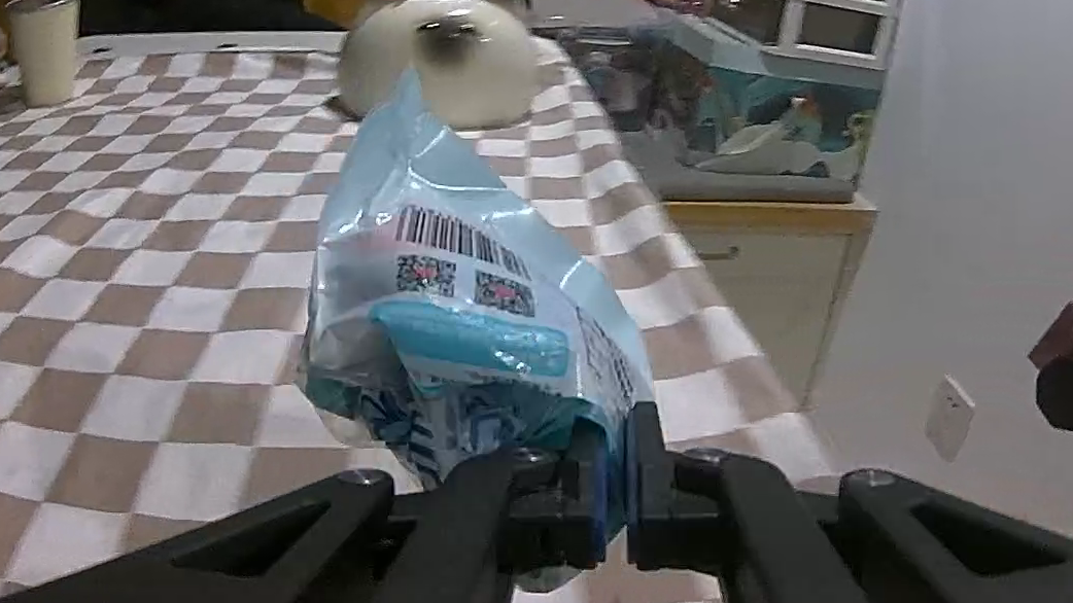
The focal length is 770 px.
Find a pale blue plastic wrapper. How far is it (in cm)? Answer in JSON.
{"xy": [463, 333], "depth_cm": 11.5}
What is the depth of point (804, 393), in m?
1.439
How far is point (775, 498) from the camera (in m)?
0.091
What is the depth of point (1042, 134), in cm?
86.7
